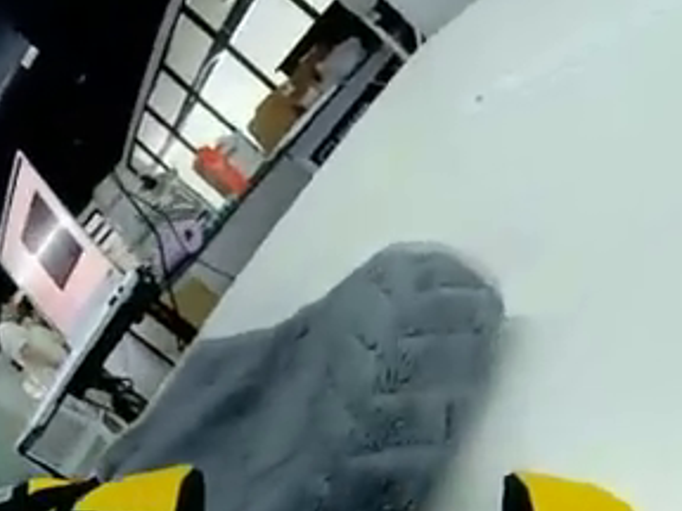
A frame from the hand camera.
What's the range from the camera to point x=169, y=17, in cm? Approx. 412.3 centimeters.
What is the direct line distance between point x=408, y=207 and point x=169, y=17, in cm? Approx. 466.6 centimeters.
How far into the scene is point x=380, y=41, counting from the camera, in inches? Approx. 99.6 inches.
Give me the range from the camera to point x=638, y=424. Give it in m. Approx. 0.106 meters.
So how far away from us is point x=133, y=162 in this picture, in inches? Approx. 227.6 inches.
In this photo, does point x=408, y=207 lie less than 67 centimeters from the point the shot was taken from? Yes.
